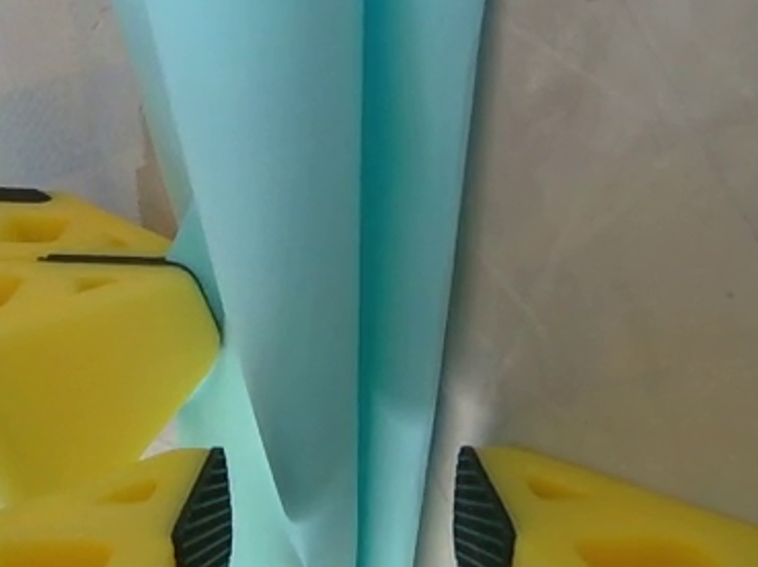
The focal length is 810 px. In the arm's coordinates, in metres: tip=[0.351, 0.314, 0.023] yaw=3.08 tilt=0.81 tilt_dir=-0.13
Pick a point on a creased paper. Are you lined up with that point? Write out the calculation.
Creased paper: at (319, 99)
Spot straight below the gripper: (382, 459)
Offset right in the image ≈ -0.002 m
Offset up in the image ≈ 0.046 m
Image right, in the arm's axes = (cos(yaw), sin(yaw)) = (cos(3.08), sin(3.08)) = (-0.998, 0.062)
Image up, in the arm's axes = (-sin(yaw), cos(yaw)) = (-0.062, -0.998)
Move = offset right * image right + offset up * image up = -0.002 * (-0.998, 0.062) + 0.046 * (-0.062, -0.998) = (-0.001, -0.046) m
Goal = tip + move = (0.351, 0.314) + (-0.001, -0.046) = (0.350, 0.268) m
Distance to move = sqrt((-0.001)^2 + (-0.046)^2) = 0.046 m
Lined up (within 0.02 m)? 0.046 >= 0.02, so no
